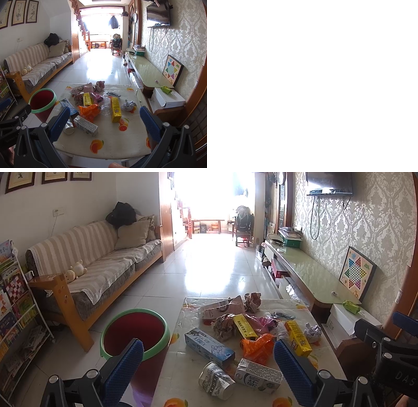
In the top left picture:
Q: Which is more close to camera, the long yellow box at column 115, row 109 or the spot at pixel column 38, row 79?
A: The long yellow box at column 115, row 109.
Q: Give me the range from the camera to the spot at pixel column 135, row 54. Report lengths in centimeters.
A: 178.2 cm.
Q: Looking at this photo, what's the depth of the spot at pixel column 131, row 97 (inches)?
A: 21.2 in.
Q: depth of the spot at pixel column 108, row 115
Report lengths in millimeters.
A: 425 mm.
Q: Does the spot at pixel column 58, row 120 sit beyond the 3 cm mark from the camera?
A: Yes.
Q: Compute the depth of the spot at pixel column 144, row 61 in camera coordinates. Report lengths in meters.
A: 1.371 m.
